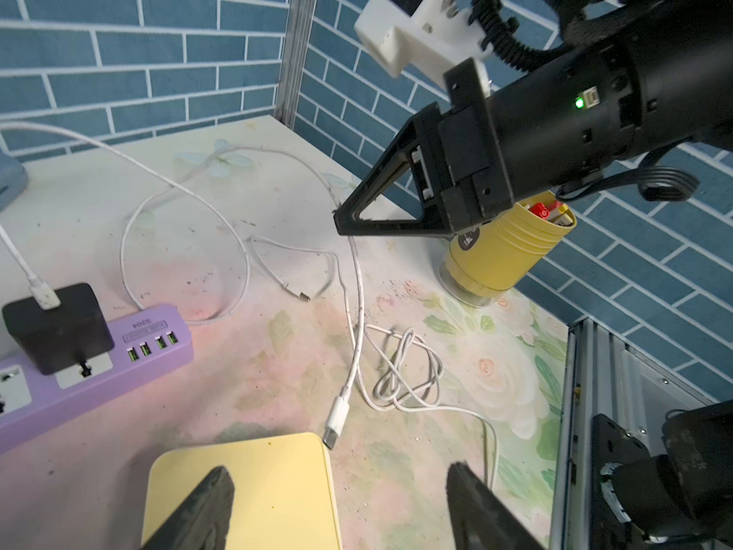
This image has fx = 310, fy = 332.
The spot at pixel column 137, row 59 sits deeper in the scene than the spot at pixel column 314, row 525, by 207mm.
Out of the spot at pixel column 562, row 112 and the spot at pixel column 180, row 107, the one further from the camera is the spot at pixel column 180, row 107.
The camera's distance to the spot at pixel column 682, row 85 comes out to 135mm.
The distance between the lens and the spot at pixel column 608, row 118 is 144mm.
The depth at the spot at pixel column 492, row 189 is 148mm.
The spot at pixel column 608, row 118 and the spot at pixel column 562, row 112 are 18mm apart.
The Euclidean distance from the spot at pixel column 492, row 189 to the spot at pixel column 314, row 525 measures 227mm.
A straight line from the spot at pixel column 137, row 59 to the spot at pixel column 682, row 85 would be 555mm long.
